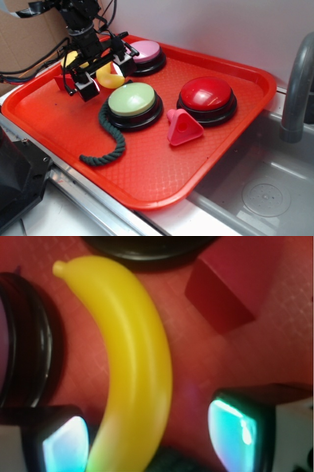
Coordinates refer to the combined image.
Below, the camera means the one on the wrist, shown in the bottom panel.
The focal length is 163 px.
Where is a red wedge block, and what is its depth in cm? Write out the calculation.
Pixel: (222, 295)
Opposite edges: (194, 263), (268, 290)
Size in the image = √((268 − 194)² + (290 − 263)²) = 79 px
Real size ≈ 2.5 cm
Distance from the camera = focal length × real size ÷ size in the image = 163 × 2.5 ÷ 79 = 5.2 cm
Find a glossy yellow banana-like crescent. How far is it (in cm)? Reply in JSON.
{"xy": [132, 359], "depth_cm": 5.5}
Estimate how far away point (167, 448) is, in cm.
7.1
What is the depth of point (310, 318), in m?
0.073
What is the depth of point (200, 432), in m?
0.076
